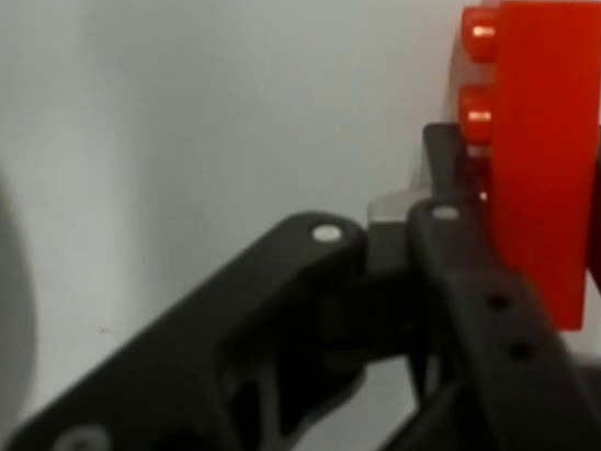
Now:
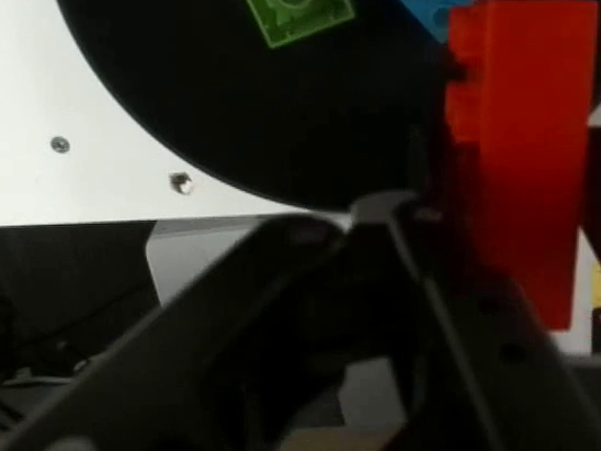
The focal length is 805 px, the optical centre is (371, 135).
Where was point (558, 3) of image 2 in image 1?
moved
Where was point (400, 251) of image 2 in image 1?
on the gripper
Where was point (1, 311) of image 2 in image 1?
out of view
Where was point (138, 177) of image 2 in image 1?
out of view
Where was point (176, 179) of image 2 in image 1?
out of view
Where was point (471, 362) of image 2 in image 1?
on the gripper
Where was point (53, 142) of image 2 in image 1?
out of view
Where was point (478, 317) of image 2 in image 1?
on the gripper
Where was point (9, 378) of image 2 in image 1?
out of view
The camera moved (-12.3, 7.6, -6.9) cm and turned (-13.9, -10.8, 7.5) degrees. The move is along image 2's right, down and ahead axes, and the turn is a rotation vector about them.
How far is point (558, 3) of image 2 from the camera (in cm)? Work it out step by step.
Same point in image 1: it moved, so can't triangulate
Estimated depth: about 14.4 cm
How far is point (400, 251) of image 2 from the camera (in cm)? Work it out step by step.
Same point in image 1: it moves with the camera, so can't triangulate
Estimated depth: about 11.8 cm
